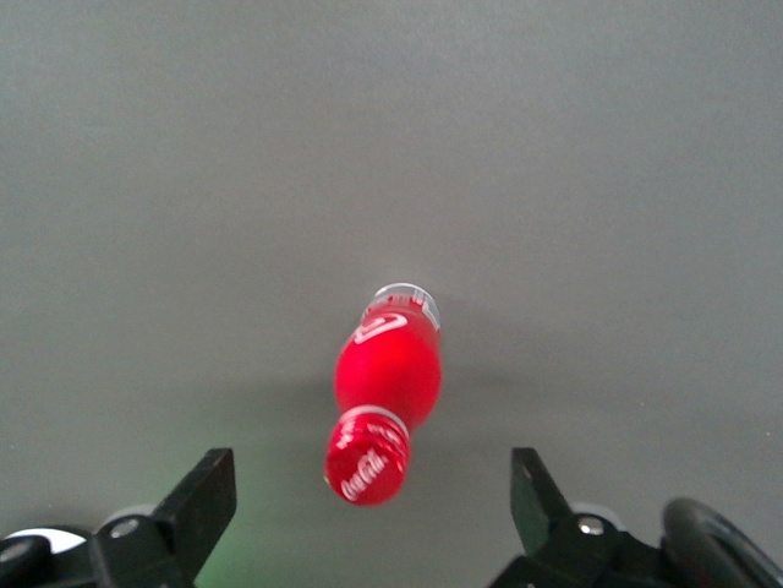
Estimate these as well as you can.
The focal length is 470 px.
**Question:** What's the fingertip-to-target distance if the target is the bottle at pixel 387,374 in cm? Answer in a sentence.
**Answer:** Measured at the fingertips, my distance to the bottle at pixel 387,374 is 6.1 cm.

